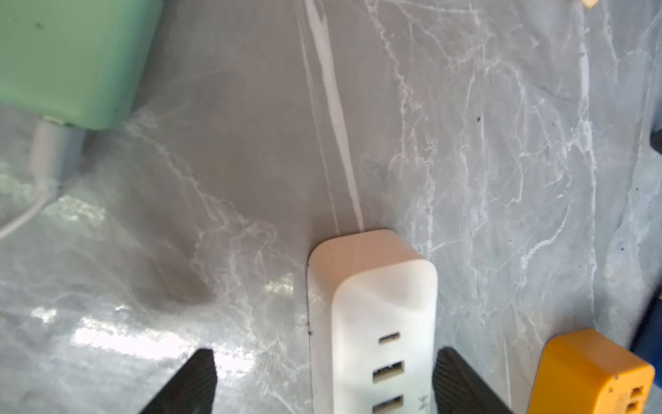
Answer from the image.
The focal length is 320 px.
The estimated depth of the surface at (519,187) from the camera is 15 cm.
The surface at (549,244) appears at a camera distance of 17 cm.
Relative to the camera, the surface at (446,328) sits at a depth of 16 cm.
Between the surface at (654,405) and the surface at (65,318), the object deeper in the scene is the surface at (654,405).
